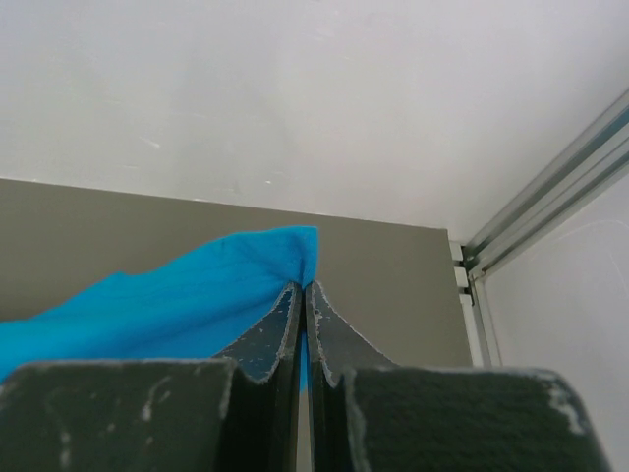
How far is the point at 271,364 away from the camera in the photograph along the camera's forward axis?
7.4 centimetres

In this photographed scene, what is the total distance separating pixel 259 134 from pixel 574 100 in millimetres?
215

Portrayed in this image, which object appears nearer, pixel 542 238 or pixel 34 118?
pixel 34 118

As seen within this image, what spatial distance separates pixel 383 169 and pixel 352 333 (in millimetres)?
240

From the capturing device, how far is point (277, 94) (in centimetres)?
25.3

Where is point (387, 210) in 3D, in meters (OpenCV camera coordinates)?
(0.069, -0.027, 0.364)

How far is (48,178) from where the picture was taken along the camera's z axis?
32.7 cm

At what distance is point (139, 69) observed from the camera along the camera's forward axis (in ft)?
0.778

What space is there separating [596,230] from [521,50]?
0.144 metres

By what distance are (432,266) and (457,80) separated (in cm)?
17.7

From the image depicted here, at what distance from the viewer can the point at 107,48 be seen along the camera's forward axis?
0.740 ft

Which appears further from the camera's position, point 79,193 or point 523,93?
point 79,193

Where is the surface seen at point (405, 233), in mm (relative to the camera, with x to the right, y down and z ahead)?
(89, -6, 376)

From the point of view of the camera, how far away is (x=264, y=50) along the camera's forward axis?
0.225m

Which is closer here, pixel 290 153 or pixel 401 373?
pixel 401 373

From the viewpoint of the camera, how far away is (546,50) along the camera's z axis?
22.1 centimetres

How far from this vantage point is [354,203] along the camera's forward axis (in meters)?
0.355

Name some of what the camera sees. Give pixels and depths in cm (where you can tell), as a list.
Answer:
- metal frame post [550, 188]: 30.5 cm
- cloth [198, 285]
